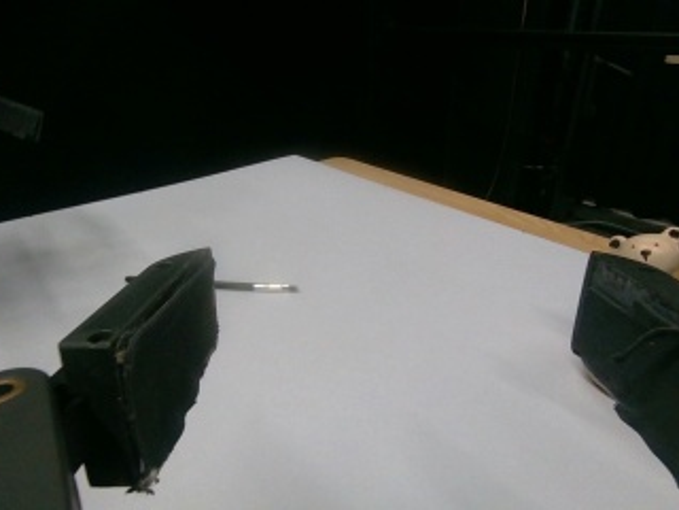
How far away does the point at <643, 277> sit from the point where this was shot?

77mm

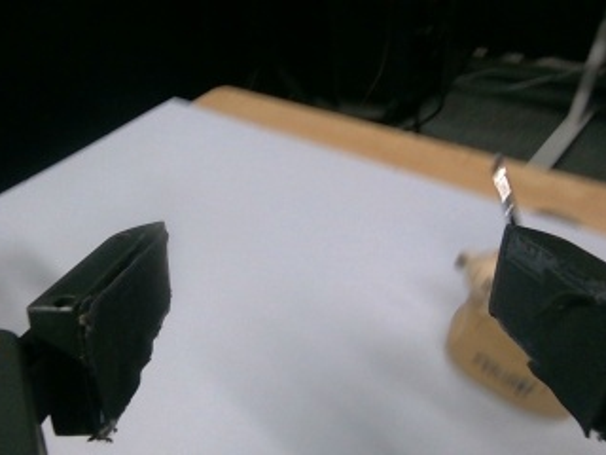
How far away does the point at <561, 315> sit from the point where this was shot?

75mm

